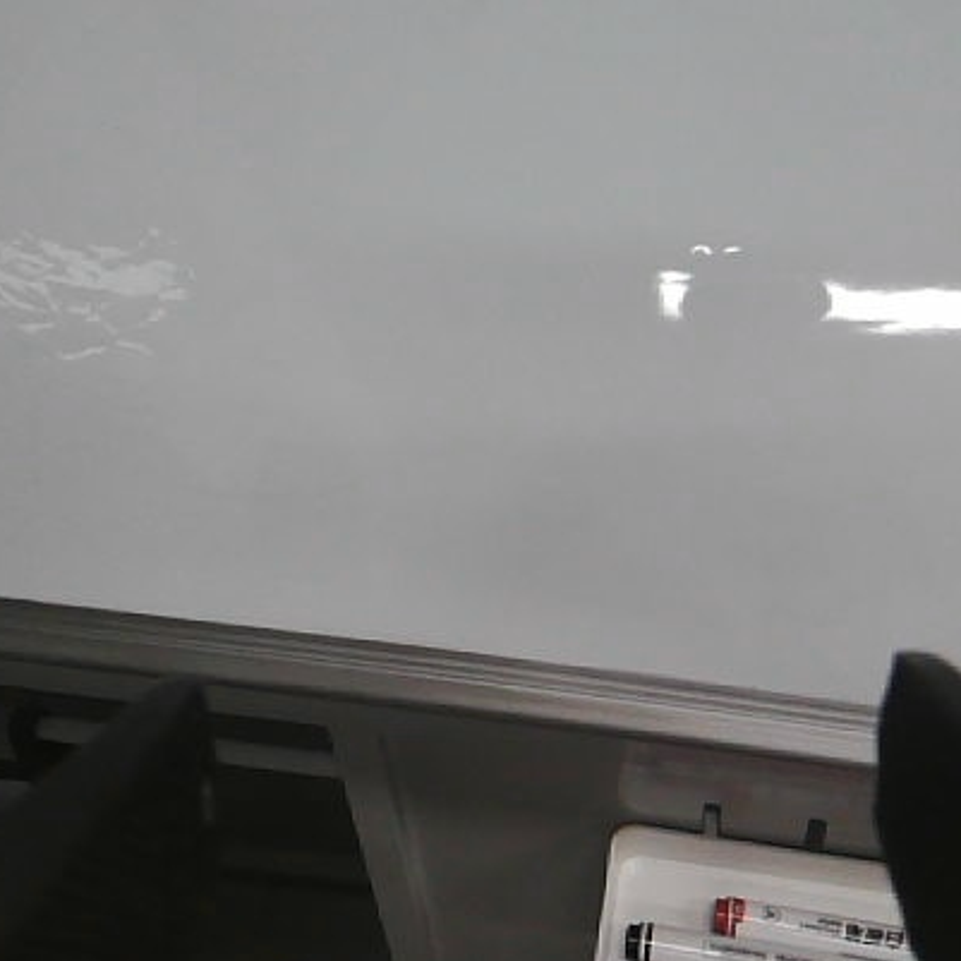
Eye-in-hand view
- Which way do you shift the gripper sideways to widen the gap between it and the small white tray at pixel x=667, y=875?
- left
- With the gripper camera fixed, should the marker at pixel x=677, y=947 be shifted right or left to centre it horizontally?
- left
